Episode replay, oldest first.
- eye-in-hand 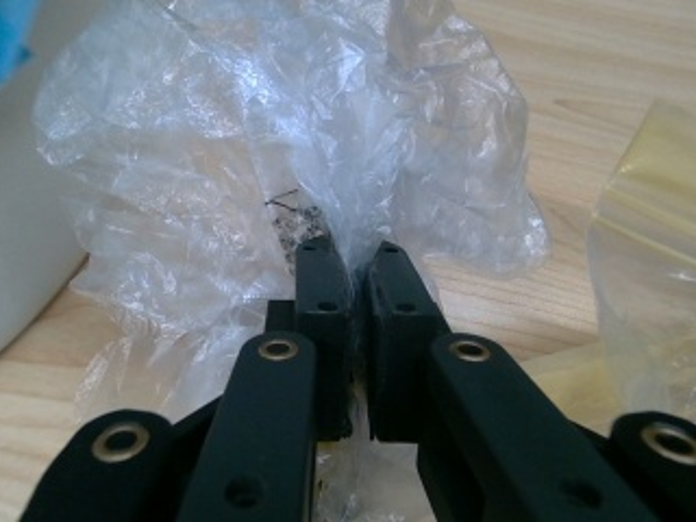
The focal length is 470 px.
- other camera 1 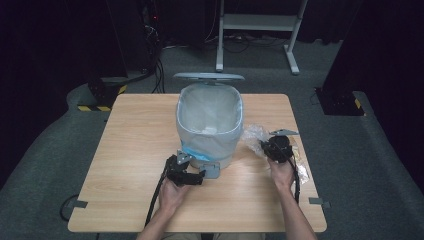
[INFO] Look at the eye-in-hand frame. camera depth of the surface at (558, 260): 18.2 cm
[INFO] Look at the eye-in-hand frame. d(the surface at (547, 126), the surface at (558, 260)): 6.7 cm
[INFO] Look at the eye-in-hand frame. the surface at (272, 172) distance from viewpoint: 10.7 cm
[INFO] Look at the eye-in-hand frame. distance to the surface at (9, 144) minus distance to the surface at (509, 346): -4.4 cm
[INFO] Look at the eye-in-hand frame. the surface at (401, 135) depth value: 11.4 cm
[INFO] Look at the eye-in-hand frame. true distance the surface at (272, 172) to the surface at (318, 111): 1.8 cm
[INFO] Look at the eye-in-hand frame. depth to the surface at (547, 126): 21.4 cm
